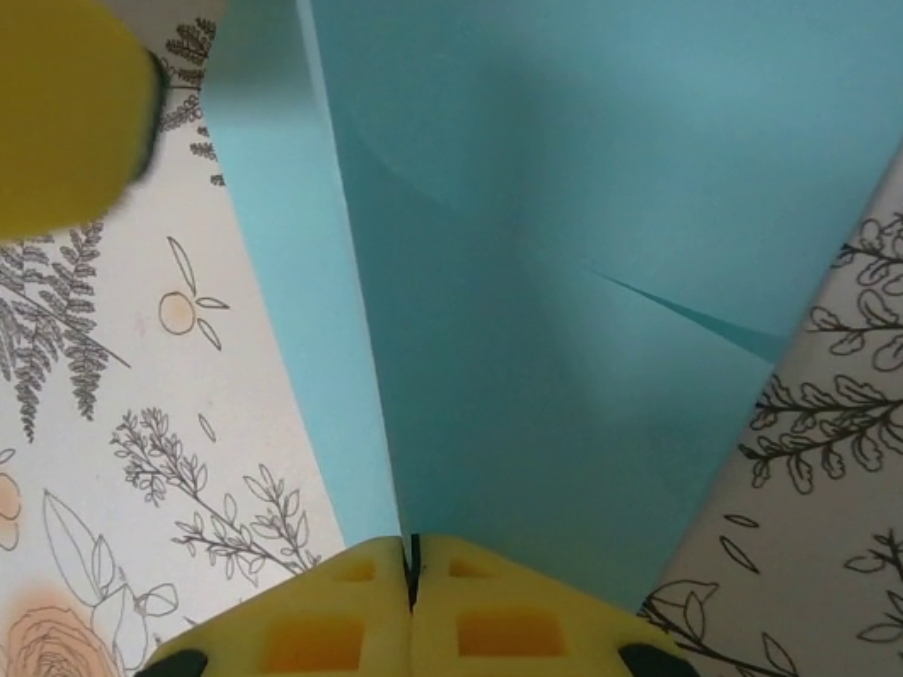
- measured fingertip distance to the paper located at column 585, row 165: 0.06 m
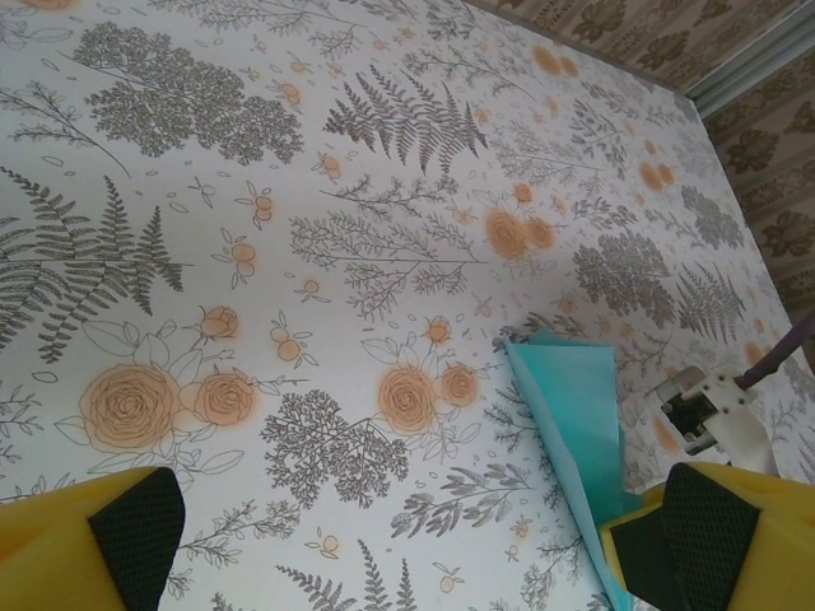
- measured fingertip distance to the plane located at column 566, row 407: 0.26 m
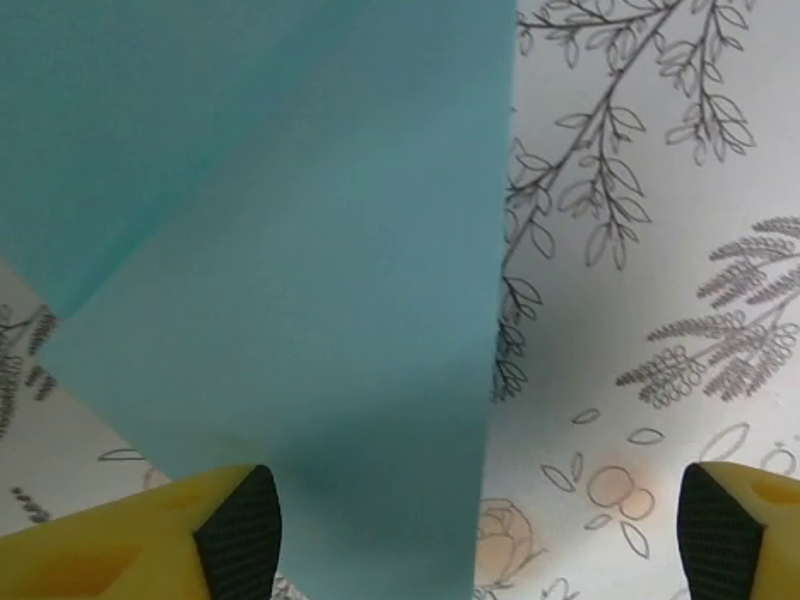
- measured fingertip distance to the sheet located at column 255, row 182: 0.07 m
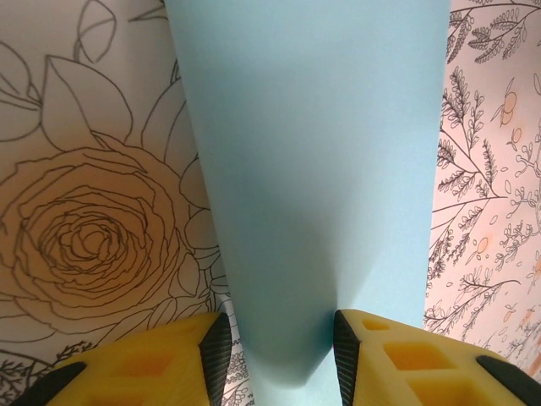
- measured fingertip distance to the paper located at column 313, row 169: 0.04 m
